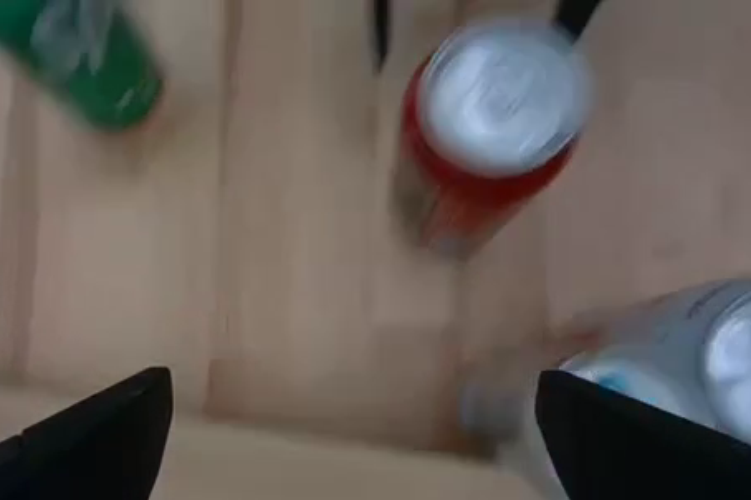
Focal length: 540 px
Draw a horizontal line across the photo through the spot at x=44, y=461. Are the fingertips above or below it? above
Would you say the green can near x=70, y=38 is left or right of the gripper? left
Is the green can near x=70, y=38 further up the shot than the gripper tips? yes
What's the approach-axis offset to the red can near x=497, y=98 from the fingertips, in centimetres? 9.8 cm
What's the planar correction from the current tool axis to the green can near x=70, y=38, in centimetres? left 12.0 cm, up 8.6 cm
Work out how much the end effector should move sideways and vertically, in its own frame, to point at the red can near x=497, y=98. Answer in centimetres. right 5.3 cm, up 5.9 cm
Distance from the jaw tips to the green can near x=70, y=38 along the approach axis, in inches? 6.7 in
